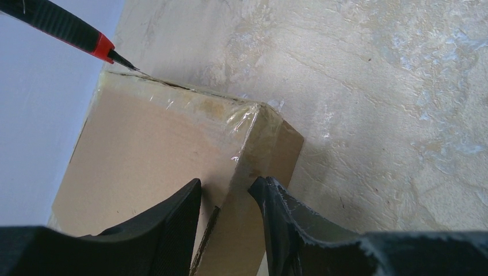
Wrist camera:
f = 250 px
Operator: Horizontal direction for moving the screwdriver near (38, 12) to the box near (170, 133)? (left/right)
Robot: Right.
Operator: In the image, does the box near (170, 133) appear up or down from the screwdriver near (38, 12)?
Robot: Down.
